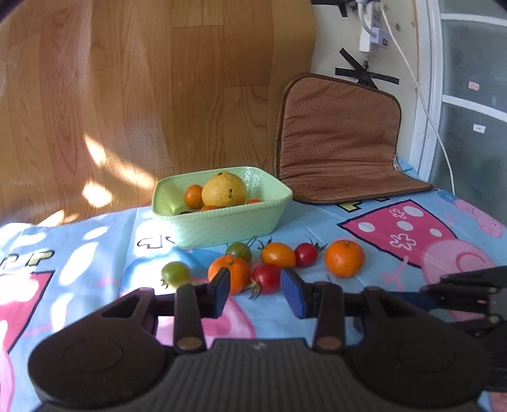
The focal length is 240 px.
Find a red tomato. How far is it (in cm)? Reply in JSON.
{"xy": [265, 276], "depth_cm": 20.5}
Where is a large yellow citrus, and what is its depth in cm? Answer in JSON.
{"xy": [226, 189], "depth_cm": 32.5}
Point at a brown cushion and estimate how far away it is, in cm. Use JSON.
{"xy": [336, 138], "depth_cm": 49.7}
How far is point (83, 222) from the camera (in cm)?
33.7
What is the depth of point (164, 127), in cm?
38.1
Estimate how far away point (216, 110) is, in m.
0.400
